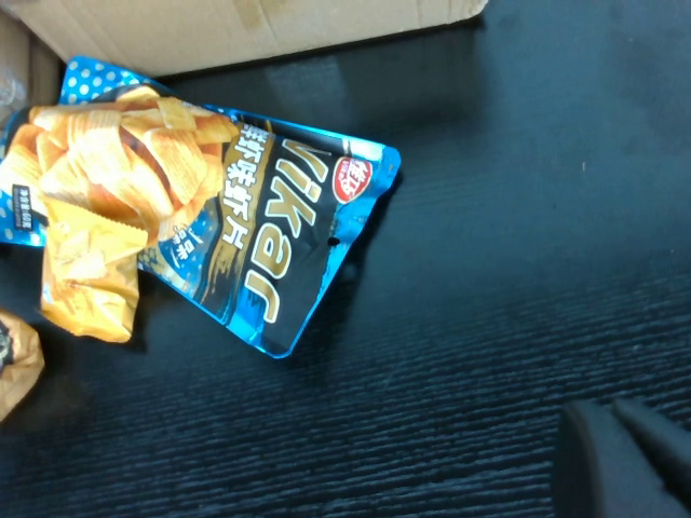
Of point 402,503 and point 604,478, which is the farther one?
point 402,503

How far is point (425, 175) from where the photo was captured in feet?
1.338

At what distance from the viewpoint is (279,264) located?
0.362 meters

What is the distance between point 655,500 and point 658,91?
0.374 meters

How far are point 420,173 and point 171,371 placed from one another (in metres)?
0.196

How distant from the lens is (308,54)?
1.484ft

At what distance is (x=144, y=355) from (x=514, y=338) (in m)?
0.222

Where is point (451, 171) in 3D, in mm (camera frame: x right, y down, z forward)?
(67, -64, 406)

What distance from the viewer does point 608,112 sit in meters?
0.399

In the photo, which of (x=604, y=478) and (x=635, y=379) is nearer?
(x=604, y=478)

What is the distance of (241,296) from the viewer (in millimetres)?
358

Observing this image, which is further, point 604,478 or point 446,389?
point 446,389

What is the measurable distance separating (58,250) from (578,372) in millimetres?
304

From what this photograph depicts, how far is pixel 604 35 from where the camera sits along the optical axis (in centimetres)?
41.5

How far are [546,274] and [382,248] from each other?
0.316 ft

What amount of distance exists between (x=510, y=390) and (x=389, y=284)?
0.091 m

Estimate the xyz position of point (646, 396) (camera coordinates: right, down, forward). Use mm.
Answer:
(161, 65, 351)

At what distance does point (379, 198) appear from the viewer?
1.336 feet

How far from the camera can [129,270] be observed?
0.397 meters

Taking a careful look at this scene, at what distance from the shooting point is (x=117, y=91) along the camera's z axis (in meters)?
0.439

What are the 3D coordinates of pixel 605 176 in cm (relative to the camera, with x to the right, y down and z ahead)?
(15.4, -5.7, 38.8)
